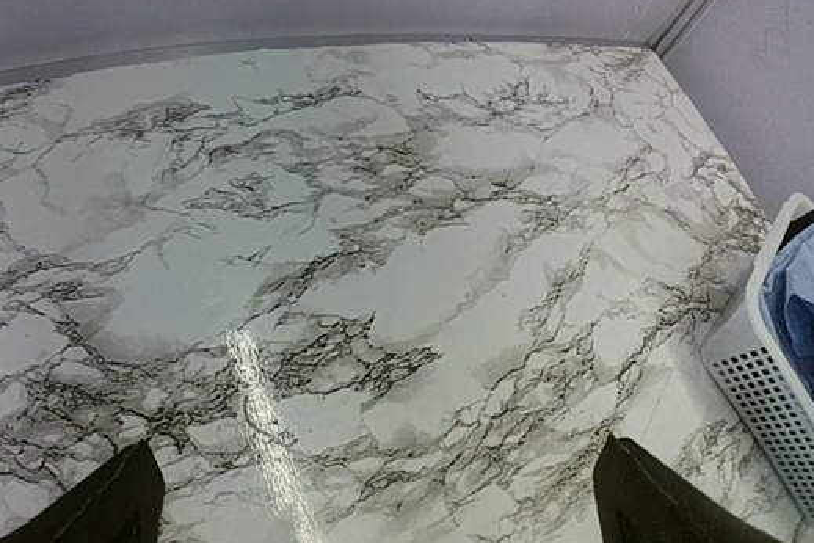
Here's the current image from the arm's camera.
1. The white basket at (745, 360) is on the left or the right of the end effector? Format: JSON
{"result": "right"}
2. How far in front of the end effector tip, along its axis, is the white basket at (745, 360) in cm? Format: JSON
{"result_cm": 21.1}
